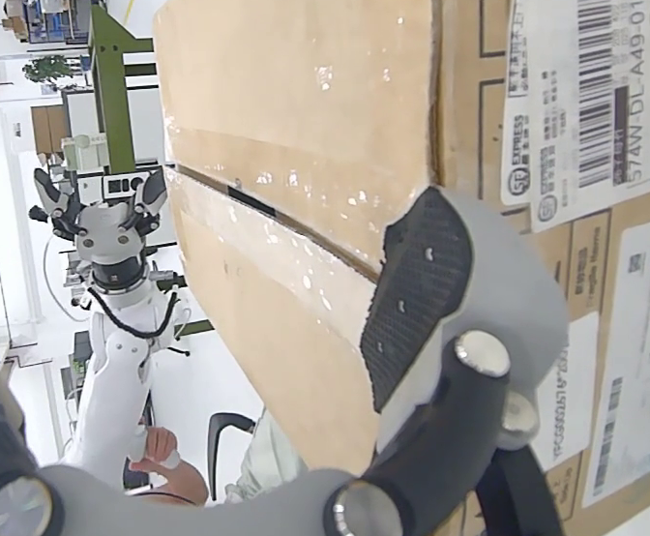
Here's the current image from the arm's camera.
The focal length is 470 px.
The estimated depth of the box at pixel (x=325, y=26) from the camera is 13.0 cm.
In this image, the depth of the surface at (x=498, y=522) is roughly 8.8 cm.
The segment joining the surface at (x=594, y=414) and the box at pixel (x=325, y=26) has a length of 14.4 cm.
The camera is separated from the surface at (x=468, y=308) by 9.0 cm.
